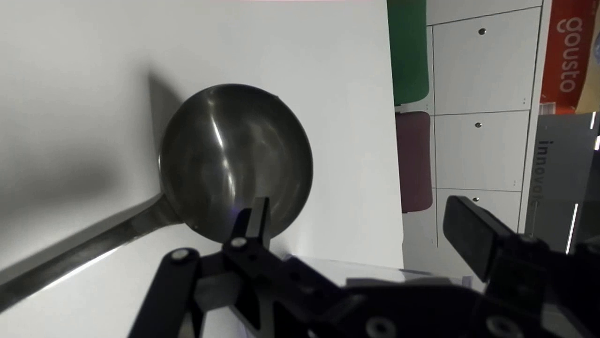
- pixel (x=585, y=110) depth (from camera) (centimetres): 131.0
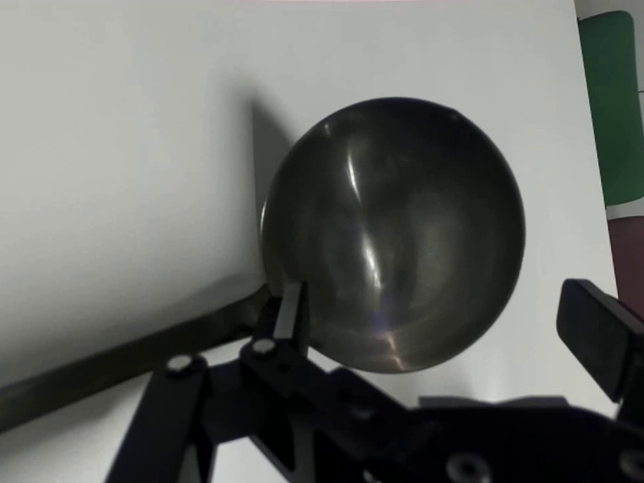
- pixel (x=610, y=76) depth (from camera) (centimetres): 107.2
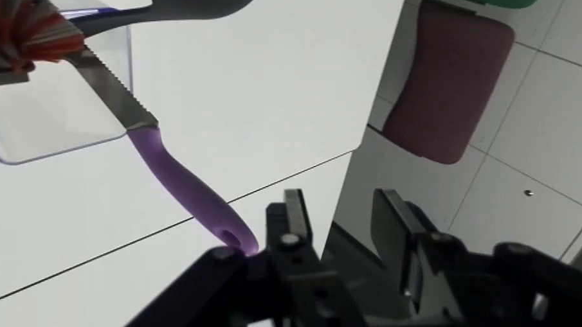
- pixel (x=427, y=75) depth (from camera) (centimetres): 141.5
